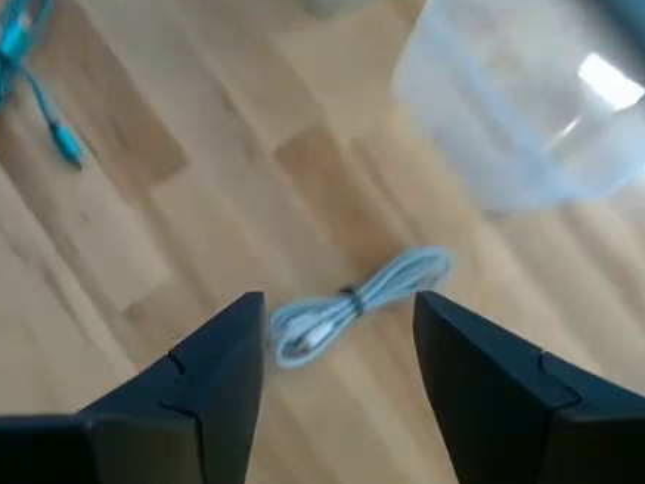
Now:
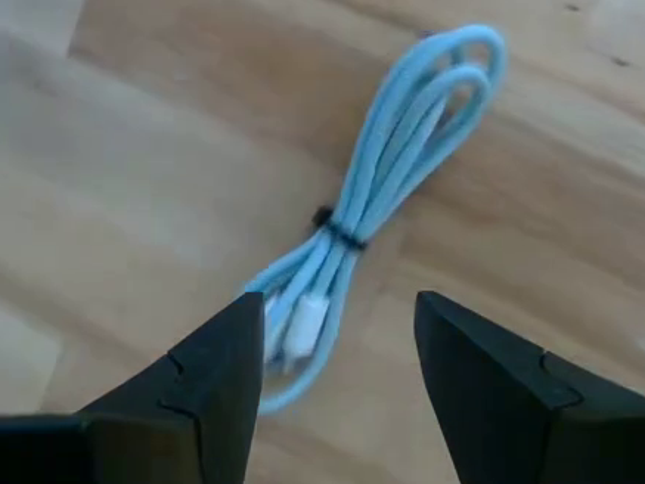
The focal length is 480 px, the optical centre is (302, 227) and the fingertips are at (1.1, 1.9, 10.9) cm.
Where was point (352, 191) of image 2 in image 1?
[371, 285]
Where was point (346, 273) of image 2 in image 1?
[346, 321]
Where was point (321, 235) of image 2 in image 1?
[346, 297]
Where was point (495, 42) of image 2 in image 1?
[451, 261]
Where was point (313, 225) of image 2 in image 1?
[339, 291]
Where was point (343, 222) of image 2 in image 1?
[361, 296]
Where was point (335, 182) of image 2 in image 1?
[358, 278]
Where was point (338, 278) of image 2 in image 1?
[342, 321]
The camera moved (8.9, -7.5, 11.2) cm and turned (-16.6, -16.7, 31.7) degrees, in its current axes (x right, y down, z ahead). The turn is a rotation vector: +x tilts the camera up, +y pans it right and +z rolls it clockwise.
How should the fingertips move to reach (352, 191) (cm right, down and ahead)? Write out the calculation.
In image 1: (371, 285)
Lens distortion: small
With the camera's turn undone = (371, 285) rotated by (16.6, 16.7, -31.7) degrees = (504, 58)
Disparity in x = 504 - 352 = 152 px
Pixels from centre = 504 - 302 = 202 px
Depth = (focal length × move right - pixels from centre × move ahead) / disparity = (480 × 8.9 - 202 × 11.2) / 152 = (4272 - 2262.4) / 152 = 2009.6 / 152 = 13.2 cm
Right of the camera = (x - centre x) × depth / focal length = (352 - 302) × 13.2 / 480 = 1.4 cm
Down from the camera = (y - centre y) × depth / focal length = (191 - 227) × 13.2 / 480 = -1.0 cm
Offset = (right, down, depth) - fingertips = (1.4, -1.0, 13.2) - (1.1, 1.9, 10.9) = (0.3, -2.9, 2.3) cm
If I closed now, would that point be between the fingertips? no
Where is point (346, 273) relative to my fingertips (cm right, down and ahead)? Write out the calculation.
In image 1: (346, 321)
Lens distortion: small
With the camera's turn undone = (346, 321) rotated by (16.6, 16.7, -31.7) degrees = (496, 108)
Disparity in y = 108 - 273 = -165 px
Pixels from centre = 108 - 227 = -119 px
Depth = (focal length × move down - pixels from centre × move ahead) / disparity = (480 × (-7.5) - (-119) × 11.2) / (-165) = (-3600 - (-1332.8)) / (-165) = -2267.2 / (-165) = 13.7 cm
Right of the camera = (x - centre x) × depth / focal length = (346 - 302) × 13.7 / 480 = 1.3 cm
Down from the camera = (y - centre y) × depth / focal length = (273 - 227) × 13.7 / 480 = 1.3 cm
Offset = (right, down, depth) - fingertips = (1.3, 1.3, 13.7) - (1.1, 1.9, 10.9) = (0.2, -0.6, 2.8) cm
If I closed now, would that point be between the fingertips? no
